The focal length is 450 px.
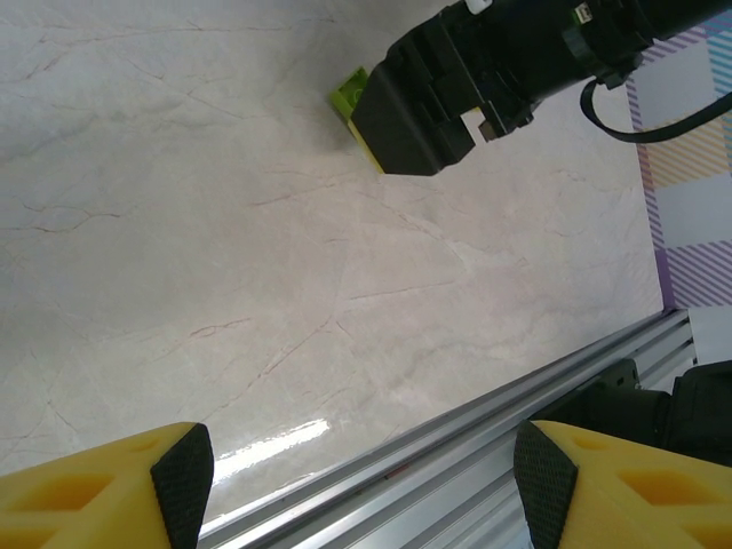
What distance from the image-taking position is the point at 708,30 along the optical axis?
0.574 meters

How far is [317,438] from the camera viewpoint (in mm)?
259

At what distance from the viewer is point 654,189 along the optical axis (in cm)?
64.5

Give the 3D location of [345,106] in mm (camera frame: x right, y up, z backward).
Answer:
(-8, 106, -282)

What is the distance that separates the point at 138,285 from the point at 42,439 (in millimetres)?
74

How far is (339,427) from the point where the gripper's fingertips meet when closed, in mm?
185

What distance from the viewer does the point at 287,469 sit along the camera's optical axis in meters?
0.246

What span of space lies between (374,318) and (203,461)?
0.209 metres

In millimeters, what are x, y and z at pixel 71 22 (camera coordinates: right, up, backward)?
(-133, 117, -205)

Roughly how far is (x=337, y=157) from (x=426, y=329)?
134mm

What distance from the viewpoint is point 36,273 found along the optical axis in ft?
0.614

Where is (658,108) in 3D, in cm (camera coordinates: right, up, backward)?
(42.3, 23.8, -62.8)

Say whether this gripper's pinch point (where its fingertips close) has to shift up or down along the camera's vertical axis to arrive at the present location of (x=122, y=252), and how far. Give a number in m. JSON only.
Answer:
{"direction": "up", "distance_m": 0.046}

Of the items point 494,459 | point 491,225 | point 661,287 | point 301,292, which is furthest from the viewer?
point 661,287

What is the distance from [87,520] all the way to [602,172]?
581 millimetres

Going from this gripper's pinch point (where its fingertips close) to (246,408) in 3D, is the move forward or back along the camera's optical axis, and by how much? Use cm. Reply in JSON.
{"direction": "forward", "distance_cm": 14.3}

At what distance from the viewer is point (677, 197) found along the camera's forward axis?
2.051ft

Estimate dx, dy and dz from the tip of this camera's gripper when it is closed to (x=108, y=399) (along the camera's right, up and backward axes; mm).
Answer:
(-113, -20, -105)

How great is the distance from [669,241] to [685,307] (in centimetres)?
9.6

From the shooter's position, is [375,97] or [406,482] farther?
[406,482]

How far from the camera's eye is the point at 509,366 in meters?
0.374

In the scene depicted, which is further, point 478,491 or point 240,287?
point 478,491

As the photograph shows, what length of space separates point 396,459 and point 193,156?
222mm

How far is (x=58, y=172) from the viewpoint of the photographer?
0.642ft

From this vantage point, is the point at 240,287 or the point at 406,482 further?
the point at 406,482

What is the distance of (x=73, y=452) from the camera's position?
0.189m

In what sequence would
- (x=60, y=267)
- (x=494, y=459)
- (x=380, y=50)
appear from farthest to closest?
1. (x=494, y=459)
2. (x=380, y=50)
3. (x=60, y=267)
